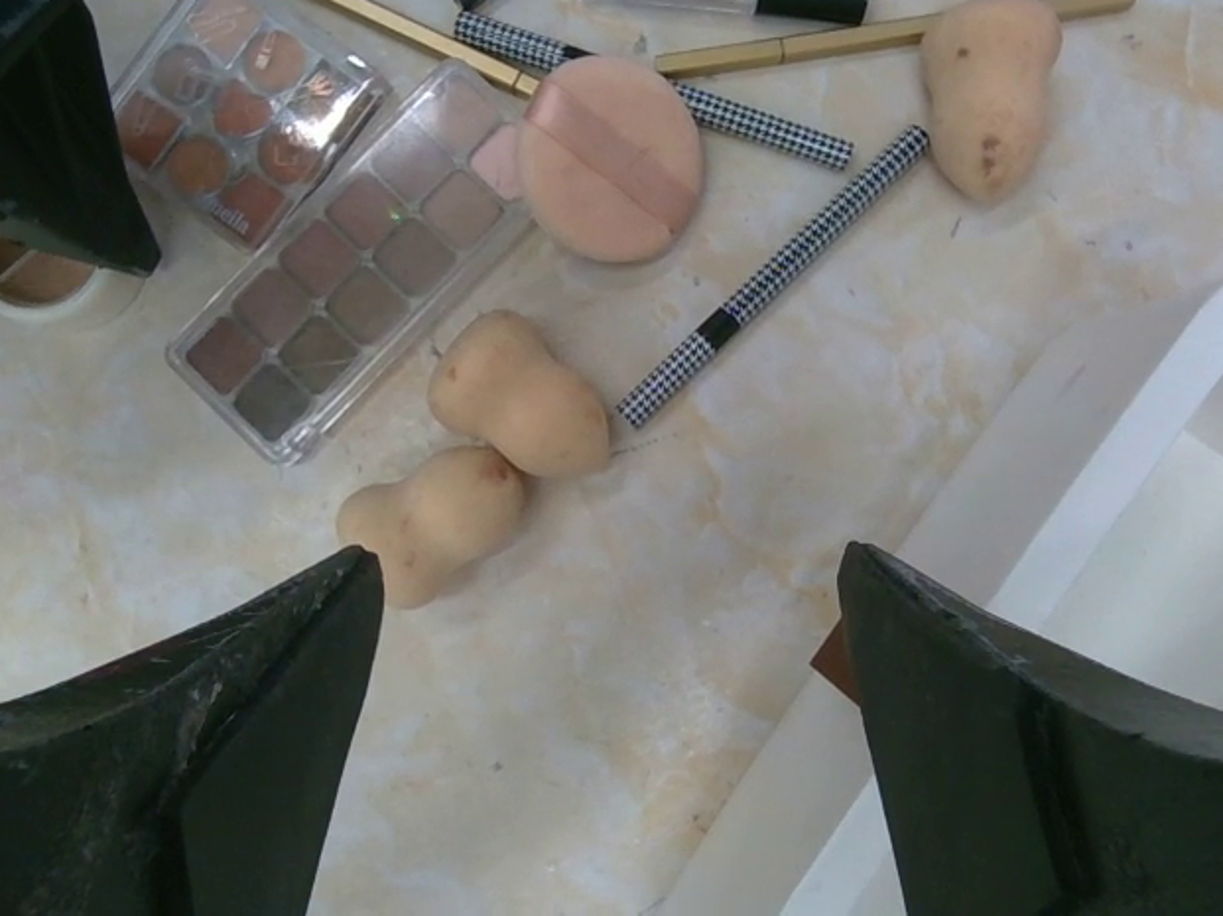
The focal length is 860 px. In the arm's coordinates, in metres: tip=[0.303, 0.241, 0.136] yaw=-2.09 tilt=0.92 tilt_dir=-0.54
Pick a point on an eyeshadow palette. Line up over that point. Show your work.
Eyeshadow palette: pixel (408, 221)
Spot straight below the gripper: (603, 533)
Error right in the image ~ -0.063 m
Error up in the image ~ 0.098 m
Image right, in the arm's axes = (cos(yaw), sin(yaw)) = (cos(-2.09), sin(-2.09)) = (-0.496, -0.868)
Image up, in the arm's axes = (-sin(yaw), cos(yaw)) = (0.868, -0.496)
Move = error right * image right + error up * image up = -0.063 * (-0.496, -0.868) + 0.098 * (0.868, -0.496) = (0.116, 0.006) m
Goal = tip + move = (0.303, 0.241) + (0.116, 0.006) = (0.419, 0.247) m
Distance to move = sqrt(0.116**2 + 0.006**2) = 0.116 m
Lined up to begin with (within 0.02 m)? 0.116 >= 0.02, so no
